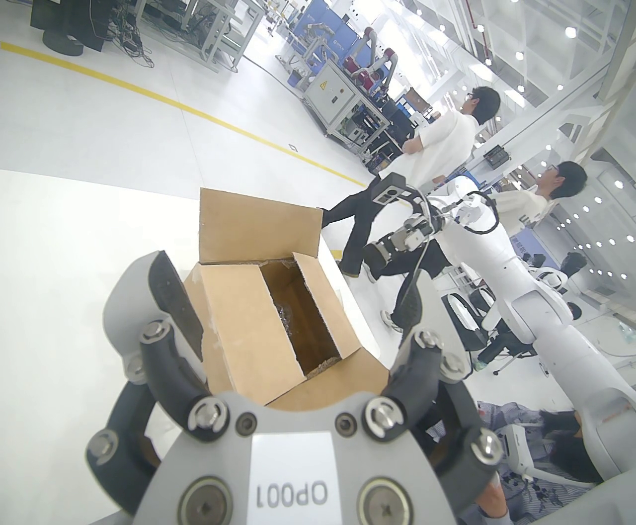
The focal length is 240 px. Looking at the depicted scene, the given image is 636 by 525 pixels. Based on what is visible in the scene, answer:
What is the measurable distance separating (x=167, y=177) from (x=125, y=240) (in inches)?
48.31

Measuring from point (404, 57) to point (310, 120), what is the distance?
370.8 cm

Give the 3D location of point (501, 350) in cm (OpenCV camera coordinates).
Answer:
(277.9, 127.2, 318.0)

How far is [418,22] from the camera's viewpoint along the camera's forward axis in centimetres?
528.8

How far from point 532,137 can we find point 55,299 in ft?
28.059

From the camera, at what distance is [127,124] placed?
150.3cm

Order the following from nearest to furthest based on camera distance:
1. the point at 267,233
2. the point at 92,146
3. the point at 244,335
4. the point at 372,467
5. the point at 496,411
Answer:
1. the point at 372,467
2. the point at 244,335
3. the point at 267,233
4. the point at 496,411
5. the point at 92,146

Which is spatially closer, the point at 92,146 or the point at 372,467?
the point at 372,467

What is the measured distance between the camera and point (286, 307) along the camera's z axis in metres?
0.642

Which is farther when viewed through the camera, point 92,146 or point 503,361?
point 503,361

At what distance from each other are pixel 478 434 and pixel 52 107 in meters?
2.058

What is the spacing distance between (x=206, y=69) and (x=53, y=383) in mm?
3616

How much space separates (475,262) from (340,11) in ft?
22.131

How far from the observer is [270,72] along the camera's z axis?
4.421 meters

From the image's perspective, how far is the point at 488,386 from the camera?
3120mm

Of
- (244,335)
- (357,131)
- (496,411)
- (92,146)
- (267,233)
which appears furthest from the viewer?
(357,131)

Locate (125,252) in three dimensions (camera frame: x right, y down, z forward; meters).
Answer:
(-0.361, -0.014, 0.475)

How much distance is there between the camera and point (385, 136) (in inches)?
205.27

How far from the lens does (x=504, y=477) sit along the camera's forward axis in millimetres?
698

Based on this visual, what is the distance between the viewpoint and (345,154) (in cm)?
484.2

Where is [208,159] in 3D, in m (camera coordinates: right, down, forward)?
(-0.744, -0.791, 1.872)

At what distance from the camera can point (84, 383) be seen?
330 millimetres

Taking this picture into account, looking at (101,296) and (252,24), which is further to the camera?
(252,24)
